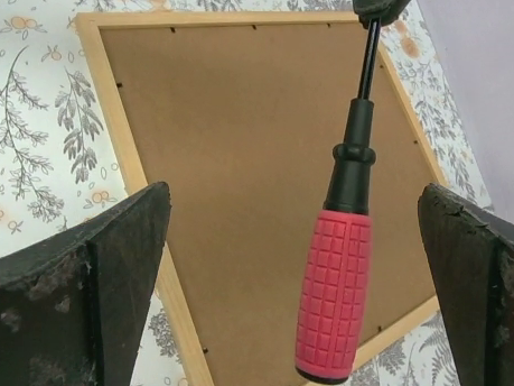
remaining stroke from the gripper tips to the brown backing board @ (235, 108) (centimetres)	25.2
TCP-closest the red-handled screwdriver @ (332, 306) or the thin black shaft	red-handled screwdriver
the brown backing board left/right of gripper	left
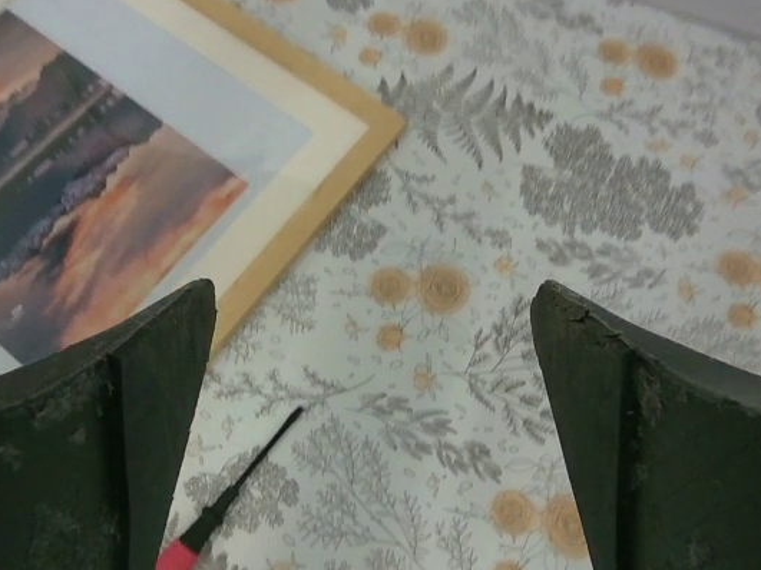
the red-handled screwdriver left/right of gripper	left
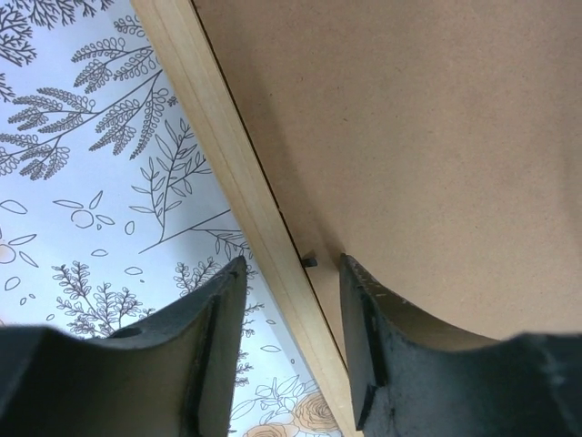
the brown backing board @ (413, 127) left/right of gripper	right
